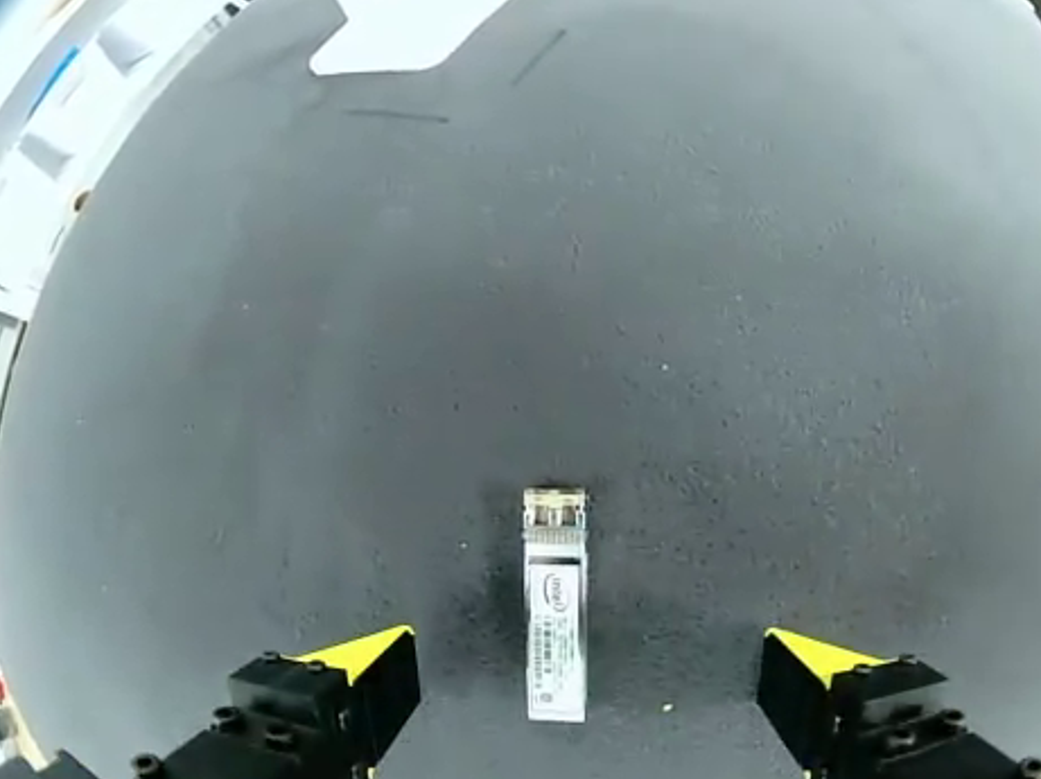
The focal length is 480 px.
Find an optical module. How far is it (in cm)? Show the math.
Position in the image: (558, 633)
Opposite edges: (524, 606), (585, 605)
Size in pixels = √((585 - 524)² + (606 - 605)²) = 61 px
Actual size ≈ 1.4 cm
Distance from the camera = focal length · actual size / size in pixels = 480 · 1.4 / 61 = 11.0 cm
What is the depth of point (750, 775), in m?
0.101
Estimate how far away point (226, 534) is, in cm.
11.6
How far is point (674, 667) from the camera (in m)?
0.107
